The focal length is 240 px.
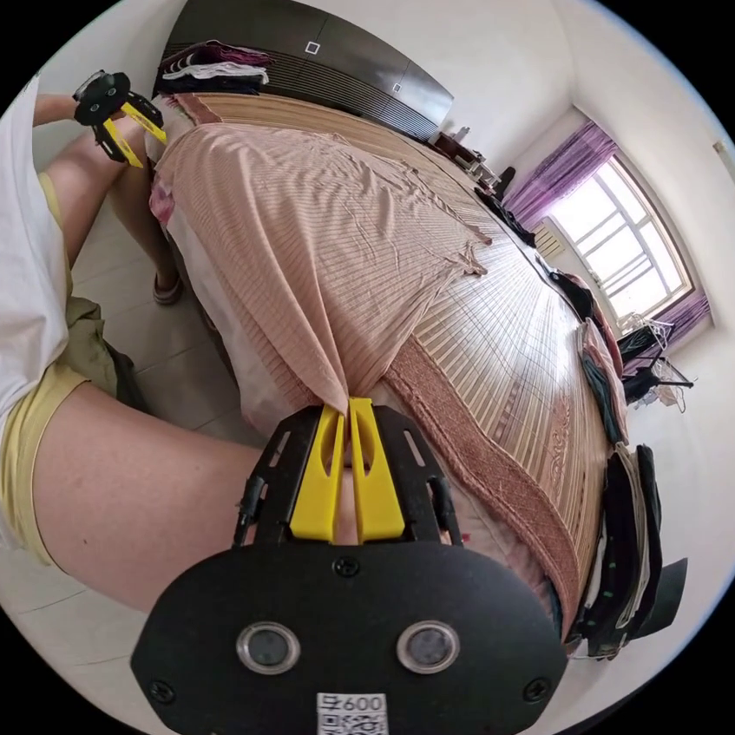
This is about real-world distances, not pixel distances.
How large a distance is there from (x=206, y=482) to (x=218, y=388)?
24.78 inches

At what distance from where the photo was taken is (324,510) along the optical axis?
6.1 cm

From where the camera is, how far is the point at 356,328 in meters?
0.206

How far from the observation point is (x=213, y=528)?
0.097 meters

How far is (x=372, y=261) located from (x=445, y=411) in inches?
7.17

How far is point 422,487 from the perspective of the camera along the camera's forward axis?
0.228 ft

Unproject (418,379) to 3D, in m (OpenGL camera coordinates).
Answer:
(0.045, -0.011, -0.212)

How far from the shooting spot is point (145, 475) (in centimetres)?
9.4

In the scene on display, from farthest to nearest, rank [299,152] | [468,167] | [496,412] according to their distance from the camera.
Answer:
[468,167]
[299,152]
[496,412]

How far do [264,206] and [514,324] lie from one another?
450 mm

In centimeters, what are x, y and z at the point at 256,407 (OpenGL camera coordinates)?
(-11.6, -4.2, -23.6)

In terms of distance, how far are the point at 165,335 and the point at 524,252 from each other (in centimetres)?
146.7

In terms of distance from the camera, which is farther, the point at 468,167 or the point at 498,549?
the point at 468,167

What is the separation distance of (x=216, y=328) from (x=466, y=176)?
6.733 ft

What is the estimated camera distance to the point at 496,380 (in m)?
0.287

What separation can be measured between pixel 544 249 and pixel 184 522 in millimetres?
4678

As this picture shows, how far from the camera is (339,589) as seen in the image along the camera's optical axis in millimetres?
38

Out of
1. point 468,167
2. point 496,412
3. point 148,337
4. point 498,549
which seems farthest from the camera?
point 468,167

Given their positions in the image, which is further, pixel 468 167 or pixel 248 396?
pixel 468 167

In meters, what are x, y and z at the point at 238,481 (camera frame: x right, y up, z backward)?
(-0.080, -0.071, -0.129)

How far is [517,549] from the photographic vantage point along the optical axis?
0.174m

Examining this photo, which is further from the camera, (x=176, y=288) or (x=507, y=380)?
(x=176, y=288)

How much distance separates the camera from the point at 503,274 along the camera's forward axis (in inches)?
21.37
